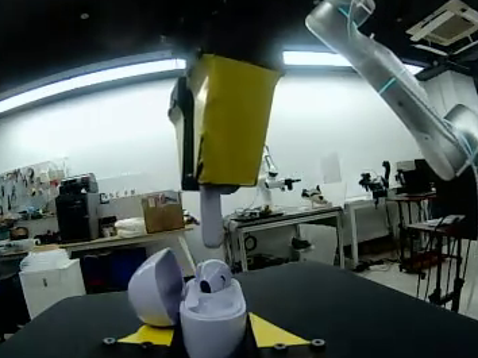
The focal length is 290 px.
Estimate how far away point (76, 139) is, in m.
3.032
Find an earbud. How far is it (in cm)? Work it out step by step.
Pixel: (212, 273)
Edge pixels: (196, 276), (231, 276)
Apparent size = 231 - 196 = 35 px
Real size ≈ 1.4 cm
Distance = focal length · real size / apparent size = 290 · 1.4 / 35 = 11.6 cm
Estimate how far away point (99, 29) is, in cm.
254.3
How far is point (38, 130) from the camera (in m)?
2.990
